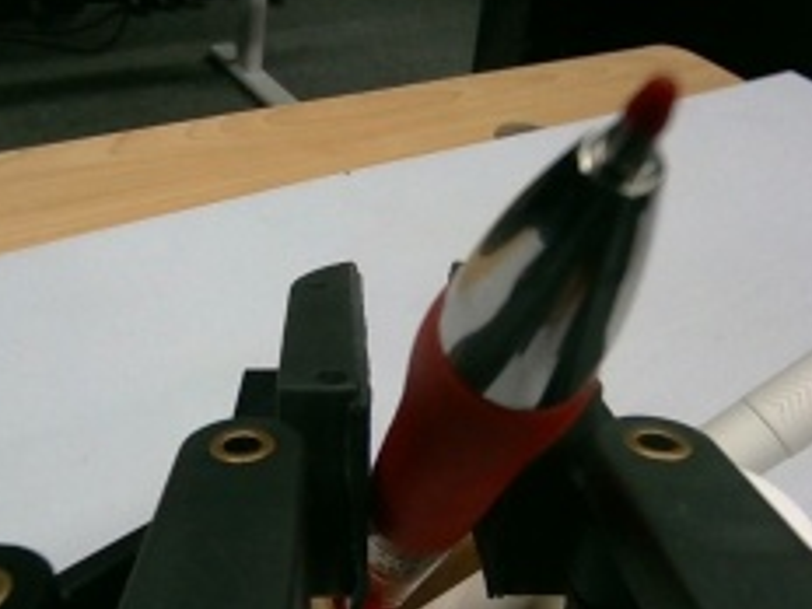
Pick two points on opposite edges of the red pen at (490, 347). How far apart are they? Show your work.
True size ~ 1.7 cm
Edges: (435, 303), (577, 417)
Size in pixels = sqrt((577 - 435)**2 + (417 - 303)**2) = 182 px
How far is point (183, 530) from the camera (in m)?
0.066
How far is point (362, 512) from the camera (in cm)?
8.8
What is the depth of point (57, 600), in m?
0.064
